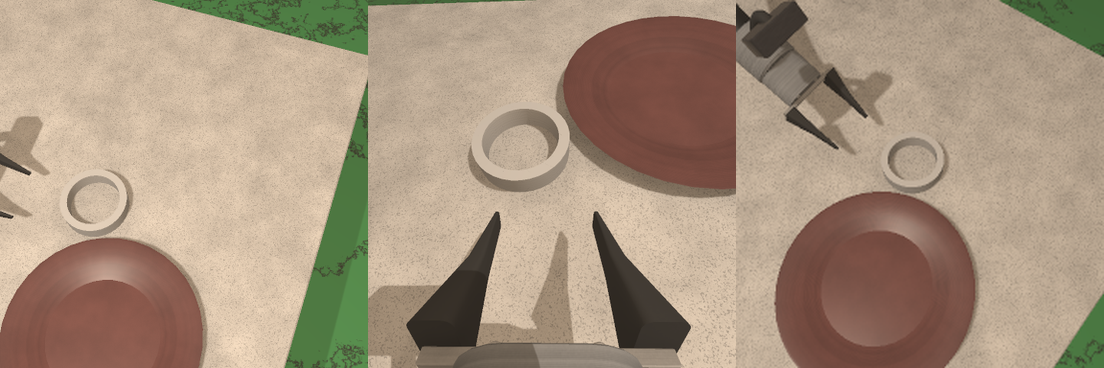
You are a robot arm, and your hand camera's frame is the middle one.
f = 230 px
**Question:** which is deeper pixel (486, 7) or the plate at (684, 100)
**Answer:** pixel (486, 7)

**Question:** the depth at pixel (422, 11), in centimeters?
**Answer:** 39.4

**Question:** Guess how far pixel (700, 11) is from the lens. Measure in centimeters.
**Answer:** 34.7

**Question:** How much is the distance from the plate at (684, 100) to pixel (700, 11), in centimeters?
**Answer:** 19.8

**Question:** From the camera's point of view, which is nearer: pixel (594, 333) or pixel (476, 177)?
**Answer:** pixel (594, 333)

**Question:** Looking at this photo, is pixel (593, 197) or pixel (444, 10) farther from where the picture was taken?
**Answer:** pixel (444, 10)

